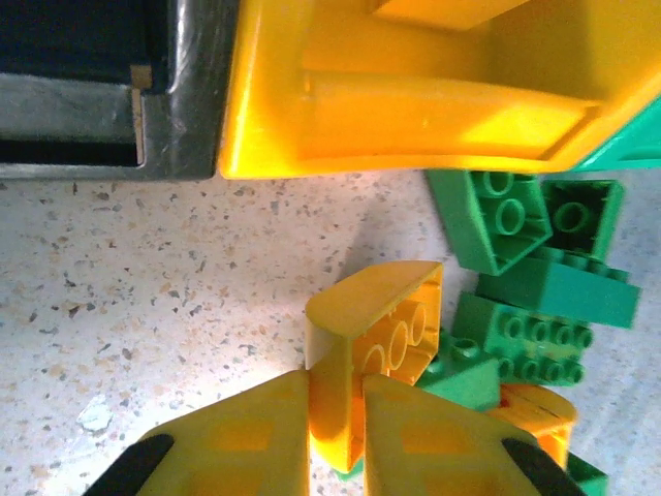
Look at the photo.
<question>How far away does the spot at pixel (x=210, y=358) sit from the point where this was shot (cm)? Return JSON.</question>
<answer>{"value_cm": 12.6}</answer>
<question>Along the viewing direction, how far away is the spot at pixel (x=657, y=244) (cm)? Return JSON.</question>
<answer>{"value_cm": 23.2}</answer>
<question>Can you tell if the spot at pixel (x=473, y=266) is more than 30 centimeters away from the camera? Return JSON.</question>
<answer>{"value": false}</answer>
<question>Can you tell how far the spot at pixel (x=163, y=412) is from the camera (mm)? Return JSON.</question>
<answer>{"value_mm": 122}</answer>
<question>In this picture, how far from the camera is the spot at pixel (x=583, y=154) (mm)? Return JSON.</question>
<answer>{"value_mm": 132}</answer>
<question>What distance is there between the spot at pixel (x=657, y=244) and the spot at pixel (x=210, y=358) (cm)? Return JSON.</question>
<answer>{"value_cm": 25.4}</answer>
